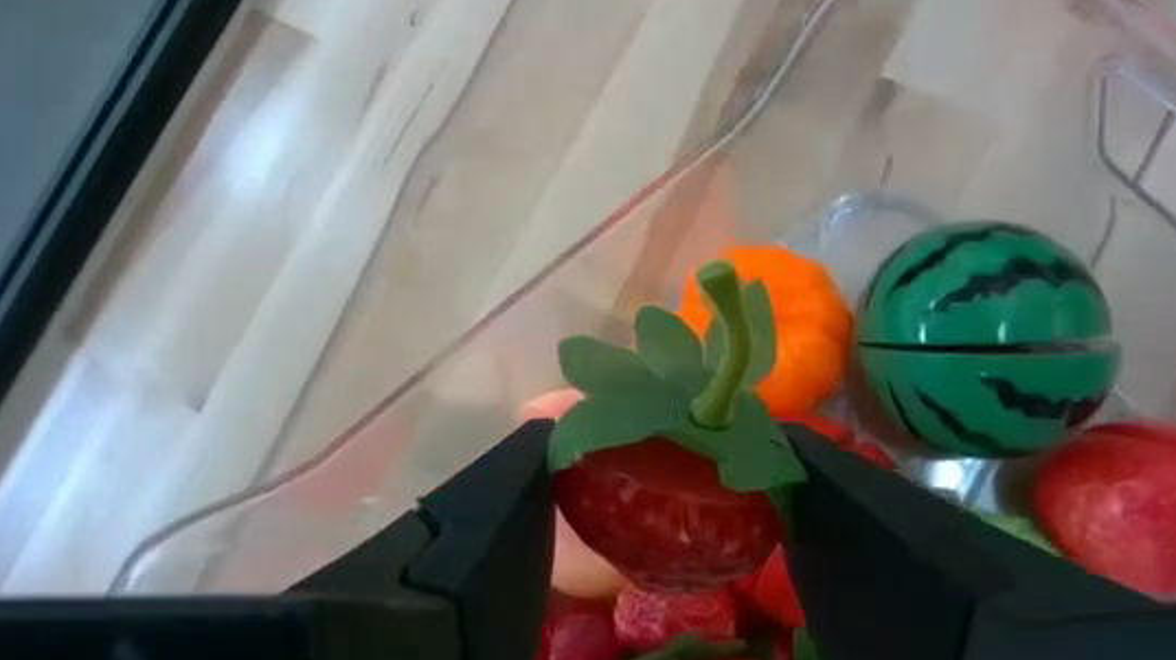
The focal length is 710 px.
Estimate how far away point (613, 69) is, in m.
0.27
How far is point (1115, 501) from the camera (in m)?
0.17
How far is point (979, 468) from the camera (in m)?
0.21
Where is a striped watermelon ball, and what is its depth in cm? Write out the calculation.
Pixel: (988, 338)
Edge pixels: (986, 222), (986, 459)
Apparent size = 459 − 222 = 237 px
Real size ≈ 6.0 cm
Distance from the camera = focal length × real size / apparent size = 710 × 6.0 / 237 = 18.0 cm
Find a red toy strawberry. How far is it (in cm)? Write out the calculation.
Pixel: (665, 501)
Edge pixels: (550, 457), (767, 414)
Apparent size = √((767 − 550)² + (457 − 414)²) = 221 px
Real size ≈ 3.0 cm
Distance from the camera = focal length × real size / apparent size = 710 × 3.0 / 221 = 9.6 cm
